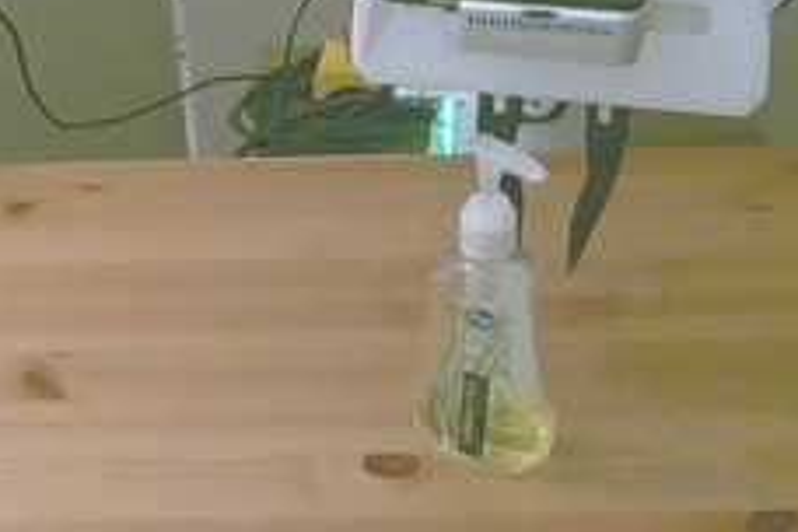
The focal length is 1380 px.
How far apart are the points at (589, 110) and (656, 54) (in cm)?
4.5
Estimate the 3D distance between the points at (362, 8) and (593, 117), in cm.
12.3
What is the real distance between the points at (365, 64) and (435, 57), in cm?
3.6
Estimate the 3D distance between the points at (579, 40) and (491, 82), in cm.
4.7
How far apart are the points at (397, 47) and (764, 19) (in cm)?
17.0
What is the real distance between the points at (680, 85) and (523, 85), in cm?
7.3
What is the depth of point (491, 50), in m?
0.657
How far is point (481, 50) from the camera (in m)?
0.659
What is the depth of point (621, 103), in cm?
65.9
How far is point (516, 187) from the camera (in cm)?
69.6
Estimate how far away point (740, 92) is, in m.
0.632
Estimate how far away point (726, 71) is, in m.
0.629
